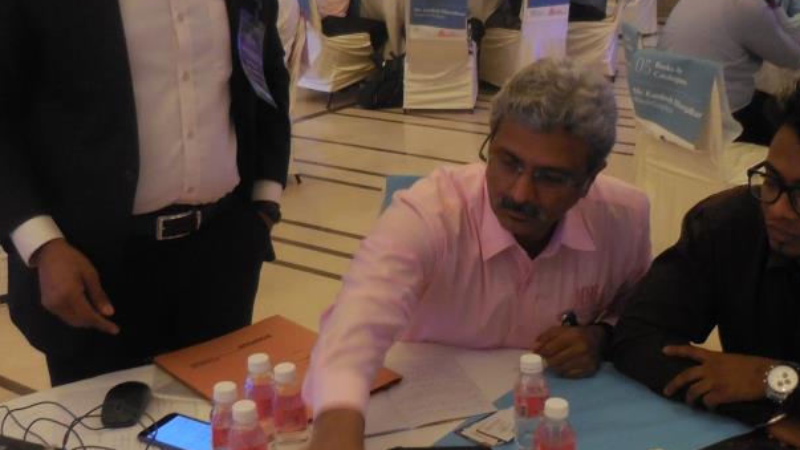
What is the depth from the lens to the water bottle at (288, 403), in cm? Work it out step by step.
Edges: (287, 361), (292, 445)
Real size parallel to the image plane ≈ 11.2 cm
Apparent size = √((292 - 287)² + (445 - 361)²) = 84 px
Focal length ≈ 980 px
Distance = focal length × real size / apparent size = 980 × 11.2 / 84 = 130.7 cm
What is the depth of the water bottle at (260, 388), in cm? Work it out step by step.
Edges: (266, 354), (266, 431)
Real size parallel to the image plane ≈ 10.9 cm
Apparent size = 431 - 354 = 77 px
Distance = focal length × real size / apparent size = 980 × 10.9 / 77 = 138.7 cm
